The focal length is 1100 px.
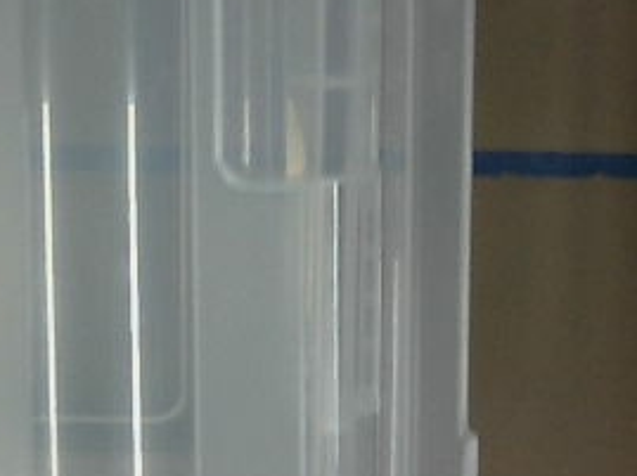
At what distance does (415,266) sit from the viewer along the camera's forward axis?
251 mm

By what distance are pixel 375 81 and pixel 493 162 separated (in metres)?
0.188

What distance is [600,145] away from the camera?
0.434 meters

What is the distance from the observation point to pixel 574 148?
1.420 feet

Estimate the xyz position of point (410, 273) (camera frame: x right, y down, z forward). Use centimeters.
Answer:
(2.1, 0.8, 25.2)

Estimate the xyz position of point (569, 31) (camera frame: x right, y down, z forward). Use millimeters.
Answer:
(96, -79, 423)

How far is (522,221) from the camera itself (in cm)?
43.7

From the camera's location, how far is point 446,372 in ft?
0.845

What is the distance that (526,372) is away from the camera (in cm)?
45.0

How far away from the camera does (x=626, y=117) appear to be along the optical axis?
0.432m

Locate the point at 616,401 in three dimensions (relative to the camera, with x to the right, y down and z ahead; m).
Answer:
(0.118, 0.064, 0.456)

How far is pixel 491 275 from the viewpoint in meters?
0.441

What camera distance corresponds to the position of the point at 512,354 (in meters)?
0.448
